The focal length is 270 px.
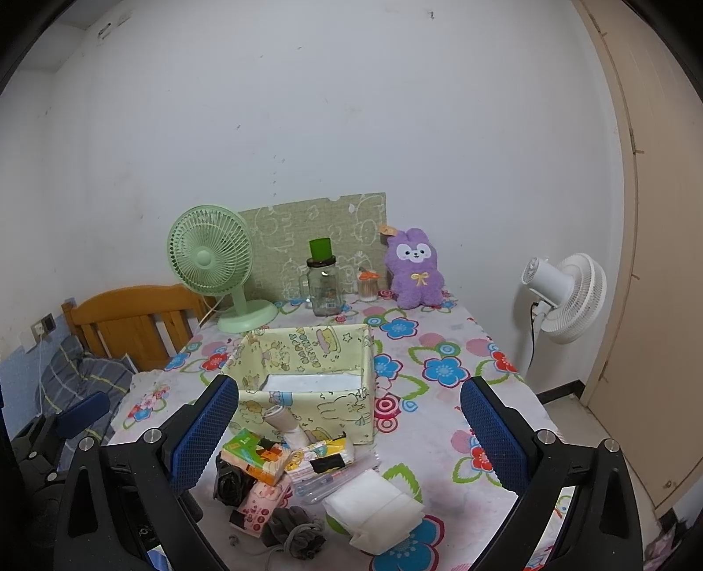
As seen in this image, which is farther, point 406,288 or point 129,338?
point 129,338

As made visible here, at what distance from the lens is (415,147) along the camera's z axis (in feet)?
2.184

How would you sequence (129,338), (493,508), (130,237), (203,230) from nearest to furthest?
1. (493,508)
2. (203,230)
3. (130,237)
4. (129,338)

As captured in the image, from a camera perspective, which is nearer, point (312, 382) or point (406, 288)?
point (312, 382)

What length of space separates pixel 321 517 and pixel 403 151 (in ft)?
2.578

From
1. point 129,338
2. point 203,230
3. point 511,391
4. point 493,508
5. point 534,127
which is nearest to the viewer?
point 493,508

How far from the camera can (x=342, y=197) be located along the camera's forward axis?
2.334ft

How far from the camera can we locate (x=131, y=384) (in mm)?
628

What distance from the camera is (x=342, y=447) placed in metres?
0.237

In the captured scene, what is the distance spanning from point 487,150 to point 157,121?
102.7 cm

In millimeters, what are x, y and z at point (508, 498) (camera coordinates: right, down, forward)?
(169, 222, 183)

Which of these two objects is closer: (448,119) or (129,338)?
(448,119)

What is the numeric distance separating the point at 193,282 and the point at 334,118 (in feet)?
1.807

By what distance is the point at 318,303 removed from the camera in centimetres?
64.9

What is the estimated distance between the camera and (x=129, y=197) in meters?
0.656

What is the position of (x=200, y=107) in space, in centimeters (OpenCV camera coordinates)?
(-44.7, -54.0, 58.7)

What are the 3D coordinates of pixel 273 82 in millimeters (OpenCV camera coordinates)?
(-217, -577, 582)

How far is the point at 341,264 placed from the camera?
774 millimetres

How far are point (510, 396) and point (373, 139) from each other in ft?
2.201

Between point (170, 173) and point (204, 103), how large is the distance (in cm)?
24.0

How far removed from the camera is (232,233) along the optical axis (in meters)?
0.524

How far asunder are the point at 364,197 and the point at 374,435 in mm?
591

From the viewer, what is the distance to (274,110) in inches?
24.23
